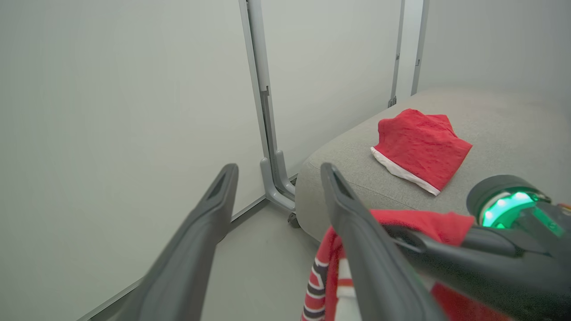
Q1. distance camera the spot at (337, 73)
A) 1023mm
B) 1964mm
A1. A

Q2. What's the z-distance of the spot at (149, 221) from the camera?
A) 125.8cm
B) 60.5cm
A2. B

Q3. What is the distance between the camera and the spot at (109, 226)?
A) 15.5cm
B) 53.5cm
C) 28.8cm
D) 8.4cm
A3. B

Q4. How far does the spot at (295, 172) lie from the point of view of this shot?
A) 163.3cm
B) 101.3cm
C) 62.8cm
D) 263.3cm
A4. B

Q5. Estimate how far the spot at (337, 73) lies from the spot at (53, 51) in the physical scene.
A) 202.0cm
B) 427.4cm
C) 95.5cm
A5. C

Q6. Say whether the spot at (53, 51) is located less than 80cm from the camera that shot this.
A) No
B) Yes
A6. B

